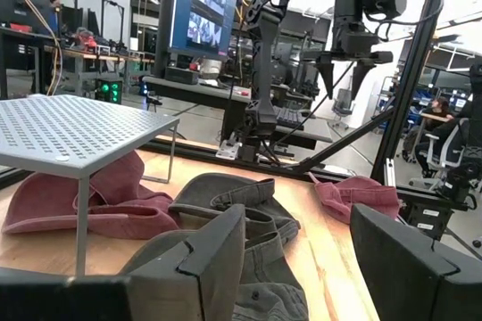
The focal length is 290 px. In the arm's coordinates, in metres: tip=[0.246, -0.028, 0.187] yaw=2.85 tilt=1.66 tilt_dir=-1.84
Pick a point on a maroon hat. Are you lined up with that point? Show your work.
Maroon hat: at (99, 201)
Going straight down, the gripper lands: below the picture
Gap right in the picture ≈ -0.236 m
Gap up in the picture ≈ 0.292 m
Picture right, in the arm's axes = (cos(yaw), sin(yaw)) = (cos(2.85), sin(2.85)) = (-0.958, 0.287)
Picture up, in the arm's axes = (-sin(yaw), cos(yaw)) = (-0.287, -0.958)
Move = gap right · picture right + gap up · picture up = -0.236 · (-0.958, 0.287) + 0.292 · (-0.287, -0.958) = (0.142, -0.347) m
Target = tip + move = (0.246, -0.028) + (0.142, -0.347) = (0.388, -0.375) m
Distance to move = √(0.142² + (-0.347)²) = 0.375 m
Lined up (within 0.02 m)? 0.375 ≥ 0.02, so no
